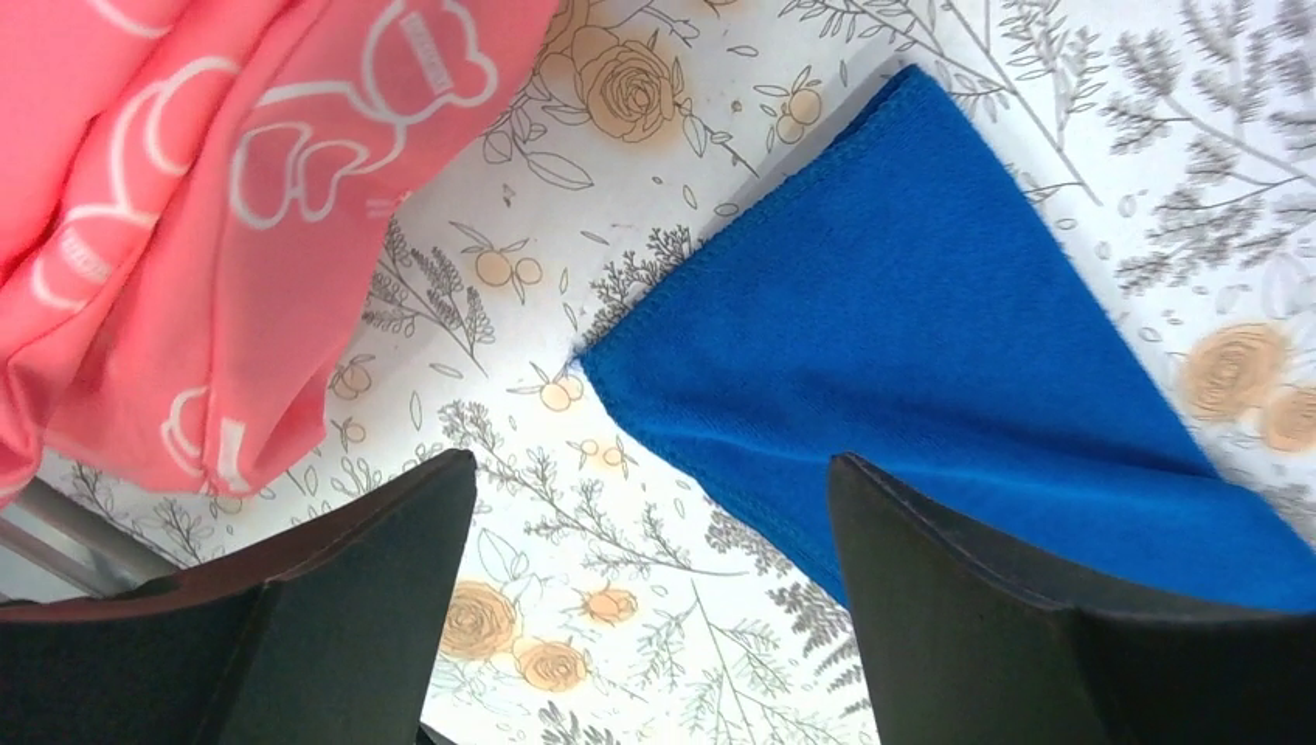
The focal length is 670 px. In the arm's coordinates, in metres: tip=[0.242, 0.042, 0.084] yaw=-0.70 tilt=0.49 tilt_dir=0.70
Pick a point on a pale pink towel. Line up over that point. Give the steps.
Pale pink towel: pixel (225, 131)
Where the gripper would land: (632, 350)
Gap right in the image ~ -0.080 m
Gap up in the image ~ 0.070 m
Image right, in the arm's axes = (cos(yaw), sin(yaw)) = (cos(-0.70), sin(-0.70)) = (0.765, -0.644)
Image up, in the arm's axes = (-sin(yaw), cos(yaw)) = (0.644, 0.765)
Move = gap right * image right + gap up * image up = -0.080 * (0.765, -0.644) + 0.070 * (0.644, 0.765) = (-0.016, 0.105) m
New position = tip + move = (0.242, 0.042) + (-0.016, 0.105) = (0.226, 0.147) m
Length of the move = sqrt((-0.016)**2 + 0.105**2) = 0.106 m
Lined up to begin with (within 0.02 m)? 0.106 >= 0.02, so no
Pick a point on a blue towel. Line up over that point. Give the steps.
Blue towel: pixel (879, 326)
Where the gripper would land: (632, 350)
Gap right in the image ~ 0.083 m
Gap up in the image ~ 0.006 m
Image right, in the arm's axes = (cos(yaw), sin(yaw)) = (cos(-0.70), sin(-0.70)) = (0.765, -0.644)
Image up, in the arm's axes = (-sin(yaw), cos(yaw)) = (0.644, 0.765)
Move = gap right * image right + gap up * image up = 0.083 * (0.765, -0.644) + 0.006 * (0.644, 0.765) = (0.067, -0.049) m
New position = tip + move = (0.242, 0.042) + (0.067, -0.049) = (0.309, -0.007) m
Length of the move = sqrt(0.067**2 + (-0.049)**2) = 0.083 m
Lined up to begin with (within 0.02 m)? 0.083 >= 0.02, so no
